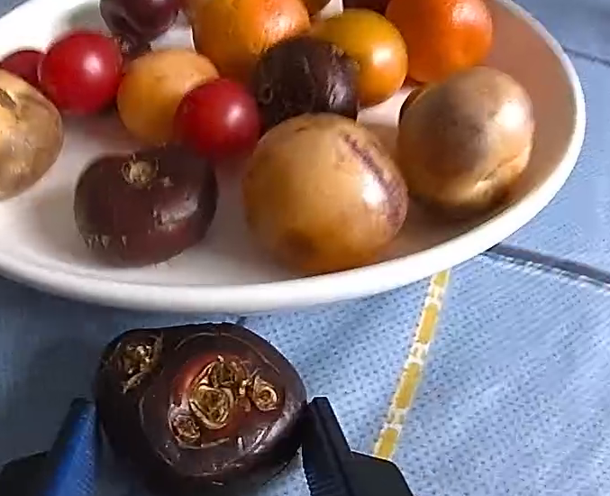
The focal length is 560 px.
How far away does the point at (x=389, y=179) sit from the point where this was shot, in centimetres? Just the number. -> 13.8
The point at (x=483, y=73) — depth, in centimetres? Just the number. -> 14.0
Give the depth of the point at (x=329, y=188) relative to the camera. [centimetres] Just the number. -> 13.3
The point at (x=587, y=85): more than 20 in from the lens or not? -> no
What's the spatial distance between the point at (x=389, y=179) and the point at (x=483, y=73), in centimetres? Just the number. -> 4.0
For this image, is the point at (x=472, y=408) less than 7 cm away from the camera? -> no
